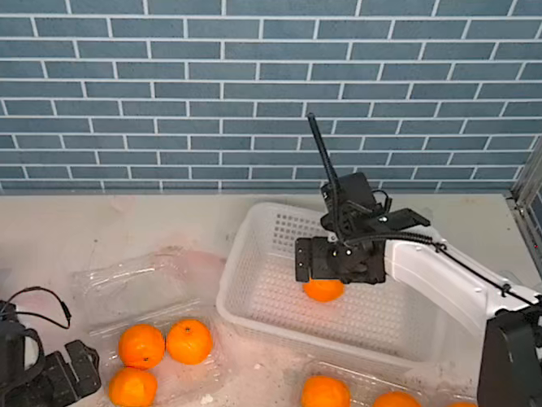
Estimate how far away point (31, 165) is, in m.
1.221
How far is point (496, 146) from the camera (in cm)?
118.6
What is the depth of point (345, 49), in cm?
102.1
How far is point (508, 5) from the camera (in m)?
0.962
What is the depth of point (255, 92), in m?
1.080
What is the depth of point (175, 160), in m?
1.206
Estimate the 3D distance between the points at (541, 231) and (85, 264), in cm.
92.7
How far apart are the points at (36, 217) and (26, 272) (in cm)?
14.6
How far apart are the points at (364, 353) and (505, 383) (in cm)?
35.1
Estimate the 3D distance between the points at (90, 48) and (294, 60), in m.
0.348
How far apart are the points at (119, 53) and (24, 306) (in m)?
0.467
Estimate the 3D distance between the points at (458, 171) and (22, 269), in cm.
89.3
